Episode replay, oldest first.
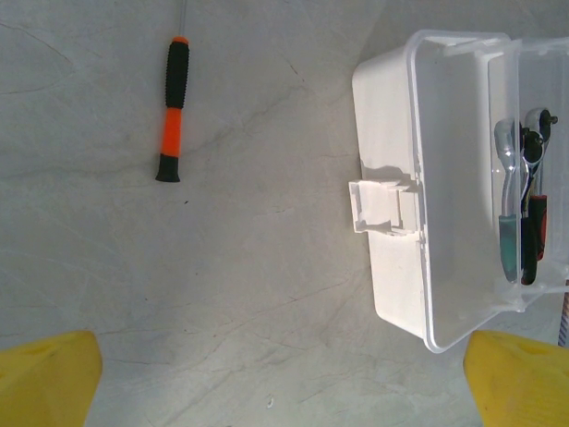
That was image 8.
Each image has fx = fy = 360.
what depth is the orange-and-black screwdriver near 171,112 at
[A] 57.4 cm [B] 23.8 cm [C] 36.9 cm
[B] 23.8 cm
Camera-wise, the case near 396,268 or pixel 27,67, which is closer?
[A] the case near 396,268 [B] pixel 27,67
[B] pixel 27,67
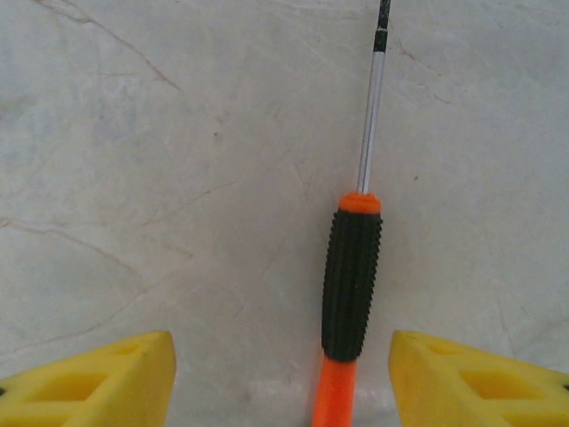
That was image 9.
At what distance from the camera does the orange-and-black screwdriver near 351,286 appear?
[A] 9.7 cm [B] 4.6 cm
[A] 9.7 cm
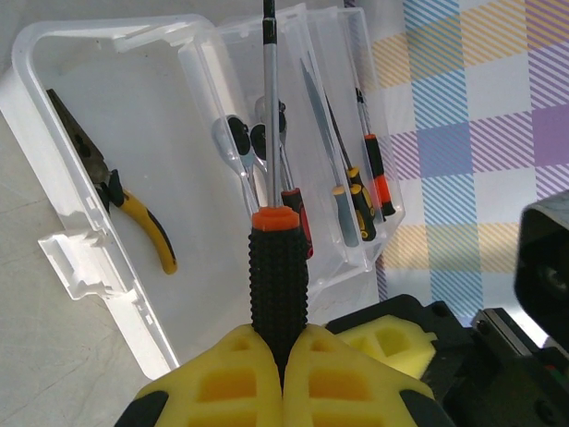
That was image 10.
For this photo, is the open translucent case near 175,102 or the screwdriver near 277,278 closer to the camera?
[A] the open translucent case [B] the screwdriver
[B] the screwdriver
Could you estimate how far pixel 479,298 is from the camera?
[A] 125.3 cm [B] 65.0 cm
[B] 65.0 cm
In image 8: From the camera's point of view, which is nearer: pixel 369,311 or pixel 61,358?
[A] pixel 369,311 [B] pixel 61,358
[B] pixel 61,358
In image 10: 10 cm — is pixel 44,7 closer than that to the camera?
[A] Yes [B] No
[B] No
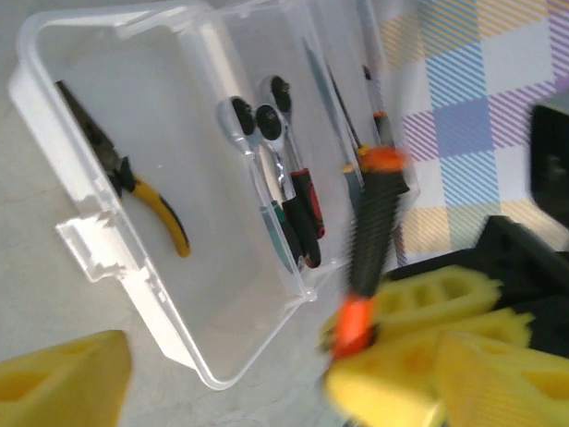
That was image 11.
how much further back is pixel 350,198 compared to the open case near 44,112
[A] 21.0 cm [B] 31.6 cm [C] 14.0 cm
[C] 14.0 cm
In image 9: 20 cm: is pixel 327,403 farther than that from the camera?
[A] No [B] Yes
[A] No
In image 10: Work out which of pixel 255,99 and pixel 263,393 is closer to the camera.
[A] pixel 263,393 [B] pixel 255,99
[A] pixel 263,393
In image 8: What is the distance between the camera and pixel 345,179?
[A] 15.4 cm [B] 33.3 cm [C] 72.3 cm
[B] 33.3 cm
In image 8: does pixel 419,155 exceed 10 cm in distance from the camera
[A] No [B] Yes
[B] Yes
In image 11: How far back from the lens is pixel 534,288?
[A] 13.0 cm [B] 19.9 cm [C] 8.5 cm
[A] 13.0 cm
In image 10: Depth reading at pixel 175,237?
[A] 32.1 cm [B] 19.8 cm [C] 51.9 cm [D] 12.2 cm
[A] 32.1 cm
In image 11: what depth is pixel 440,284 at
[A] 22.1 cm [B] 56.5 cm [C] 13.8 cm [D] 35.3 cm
[C] 13.8 cm
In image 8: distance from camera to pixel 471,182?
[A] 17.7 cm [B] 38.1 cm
[B] 38.1 cm
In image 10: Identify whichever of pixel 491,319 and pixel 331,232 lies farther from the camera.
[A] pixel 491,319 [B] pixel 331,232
[B] pixel 331,232
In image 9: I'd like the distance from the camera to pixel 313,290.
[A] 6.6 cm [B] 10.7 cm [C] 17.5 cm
[B] 10.7 cm
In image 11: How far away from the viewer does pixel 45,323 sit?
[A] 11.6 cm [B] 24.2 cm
[B] 24.2 cm
